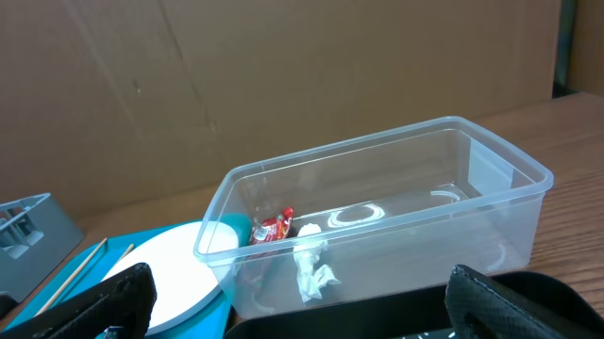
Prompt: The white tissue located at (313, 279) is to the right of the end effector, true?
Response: yep

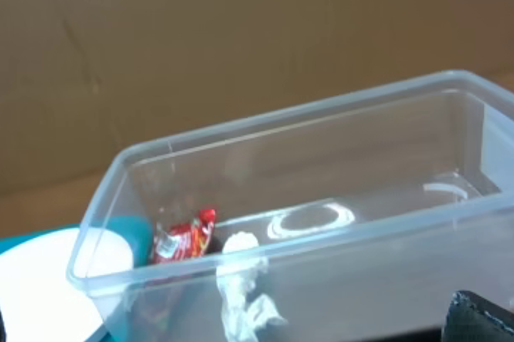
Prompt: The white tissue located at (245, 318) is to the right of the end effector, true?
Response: yep

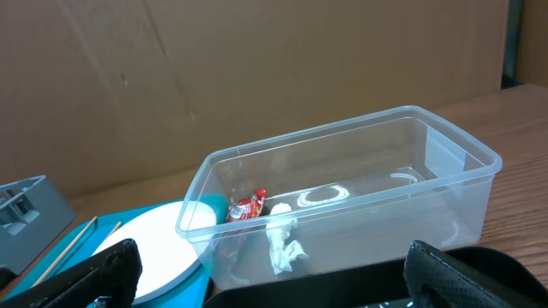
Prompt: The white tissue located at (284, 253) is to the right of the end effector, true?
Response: yep

